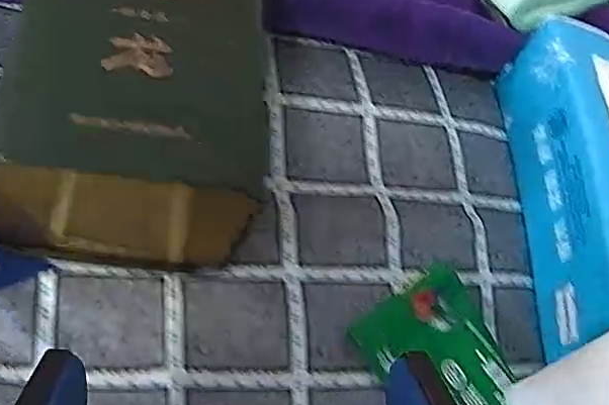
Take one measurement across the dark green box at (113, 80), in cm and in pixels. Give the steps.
Real span ≈ 7.7 cm
Opposite edges: (4, 61), (268, 108)
Apparent span = √((268 − 4)² + (108 − 61)²) = 268 px
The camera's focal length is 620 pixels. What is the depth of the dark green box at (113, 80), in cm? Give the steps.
Distance = focal length × real span / apparent span = 620 × 7.7 / 268 = 17.8 cm
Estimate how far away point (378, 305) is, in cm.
22.5
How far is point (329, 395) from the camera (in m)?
0.20
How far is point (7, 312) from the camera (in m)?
0.19
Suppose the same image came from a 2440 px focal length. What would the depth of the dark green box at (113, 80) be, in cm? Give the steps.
Distance = focal length × real span / apparent span = 2440 × 7.7 / 268 = 70.1 cm
